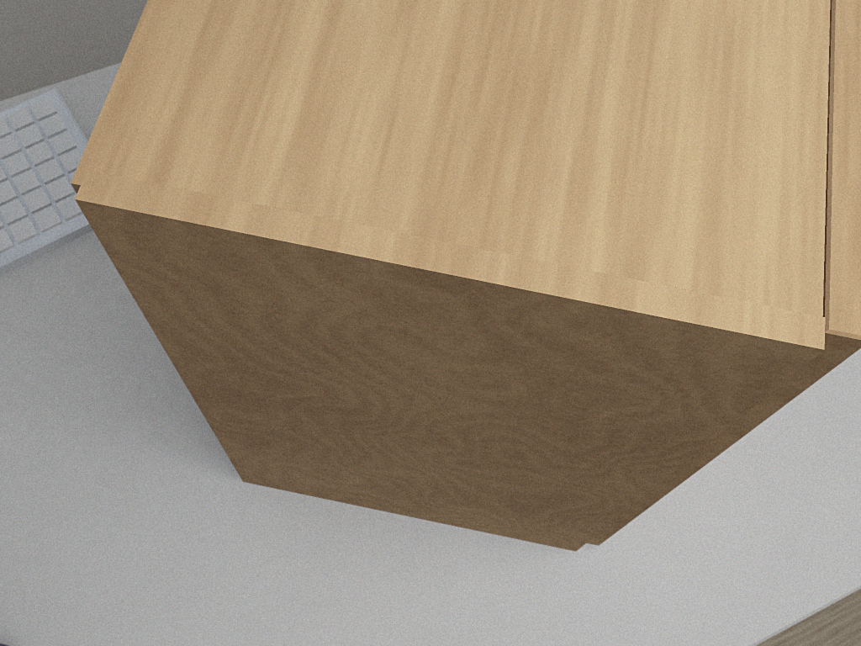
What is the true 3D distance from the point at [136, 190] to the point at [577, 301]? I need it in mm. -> 142 millimetres.
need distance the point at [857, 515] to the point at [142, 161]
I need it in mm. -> 563 millimetres.
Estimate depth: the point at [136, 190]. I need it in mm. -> 284 millimetres.
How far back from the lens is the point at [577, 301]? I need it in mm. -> 277 millimetres.
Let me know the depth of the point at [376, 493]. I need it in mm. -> 578 millimetres.
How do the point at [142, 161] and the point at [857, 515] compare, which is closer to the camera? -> The point at [142, 161].
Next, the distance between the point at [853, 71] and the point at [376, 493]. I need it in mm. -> 375 millimetres.
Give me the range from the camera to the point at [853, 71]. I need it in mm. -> 318 millimetres.
